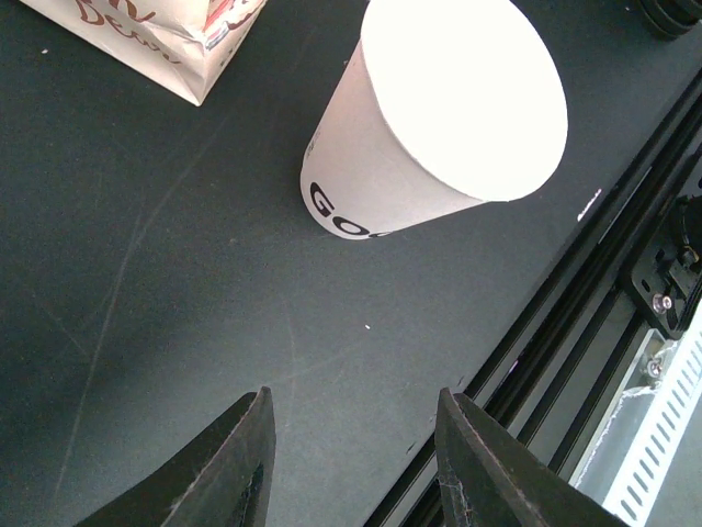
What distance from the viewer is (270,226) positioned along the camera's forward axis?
0.735 feet

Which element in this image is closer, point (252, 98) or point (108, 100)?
point (108, 100)

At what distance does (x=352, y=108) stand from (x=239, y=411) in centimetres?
10.9

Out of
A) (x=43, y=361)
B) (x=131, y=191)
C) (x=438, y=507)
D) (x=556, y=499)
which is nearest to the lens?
(x=556, y=499)

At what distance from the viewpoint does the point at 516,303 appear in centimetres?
28.3

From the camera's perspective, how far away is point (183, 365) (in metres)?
0.195

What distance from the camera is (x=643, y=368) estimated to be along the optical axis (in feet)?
1.039

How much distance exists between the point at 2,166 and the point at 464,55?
19.3cm

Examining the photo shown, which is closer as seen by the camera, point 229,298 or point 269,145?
point 229,298

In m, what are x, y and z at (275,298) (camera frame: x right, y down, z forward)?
(-0.039, 0.016, 0.218)

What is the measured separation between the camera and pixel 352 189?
0.591ft

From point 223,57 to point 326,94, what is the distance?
0.068 m

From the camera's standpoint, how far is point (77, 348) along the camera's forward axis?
17.9cm

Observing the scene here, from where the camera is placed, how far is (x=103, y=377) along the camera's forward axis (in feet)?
0.595

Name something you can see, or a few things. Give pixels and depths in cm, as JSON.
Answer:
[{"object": "lidless white cup", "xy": [439, 121], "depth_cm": 13.9}]

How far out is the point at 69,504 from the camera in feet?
0.552

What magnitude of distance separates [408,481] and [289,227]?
14.9 cm

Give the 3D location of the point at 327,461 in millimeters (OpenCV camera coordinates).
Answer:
(-13, 96, 213)
